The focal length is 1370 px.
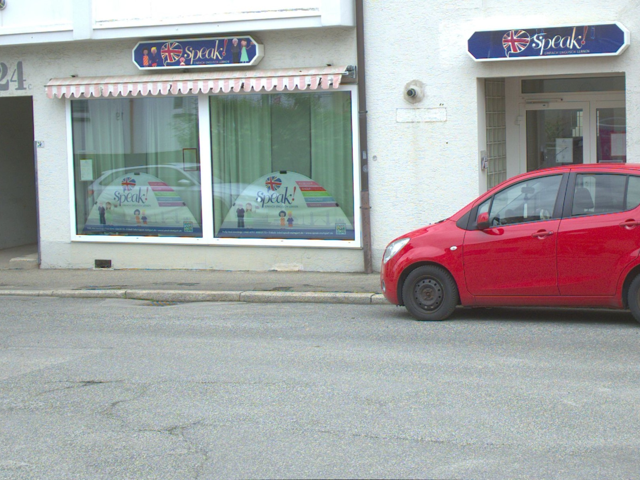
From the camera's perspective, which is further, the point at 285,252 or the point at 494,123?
the point at 285,252

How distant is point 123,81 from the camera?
19735mm

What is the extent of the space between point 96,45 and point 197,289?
442 centimetres

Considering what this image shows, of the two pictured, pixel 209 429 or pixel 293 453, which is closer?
pixel 293 453

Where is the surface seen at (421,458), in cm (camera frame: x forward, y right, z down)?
(799, 59, 126)

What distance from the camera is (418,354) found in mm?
11945

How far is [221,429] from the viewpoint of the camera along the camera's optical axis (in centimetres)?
911

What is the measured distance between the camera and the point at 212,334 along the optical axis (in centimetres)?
1397

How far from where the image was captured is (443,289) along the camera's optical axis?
14.0 metres

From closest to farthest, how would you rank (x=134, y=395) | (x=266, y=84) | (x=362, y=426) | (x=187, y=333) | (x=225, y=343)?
(x=362, y=426), (x=134, y=395), (x=225, y=343), (x=187, y=333), (x=266, y=84)

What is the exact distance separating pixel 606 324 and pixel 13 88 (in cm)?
1070

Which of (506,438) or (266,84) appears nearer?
(506,438)

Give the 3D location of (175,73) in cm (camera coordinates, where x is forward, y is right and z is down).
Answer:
(1942, -205, -235)

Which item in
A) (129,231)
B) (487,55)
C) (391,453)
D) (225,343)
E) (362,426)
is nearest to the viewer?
(391,453)

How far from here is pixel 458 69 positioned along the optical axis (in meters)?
17.5

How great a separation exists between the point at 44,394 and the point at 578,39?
8.61 meters

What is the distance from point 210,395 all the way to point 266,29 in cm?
892

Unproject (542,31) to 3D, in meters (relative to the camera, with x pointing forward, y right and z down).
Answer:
(16.80, 2.73, -2.55)

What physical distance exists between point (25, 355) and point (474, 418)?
5.40m

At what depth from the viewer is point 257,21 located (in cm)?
1836

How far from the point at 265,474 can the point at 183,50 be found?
12251mm

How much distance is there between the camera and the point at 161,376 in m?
11.3

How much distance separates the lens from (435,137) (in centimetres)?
1770
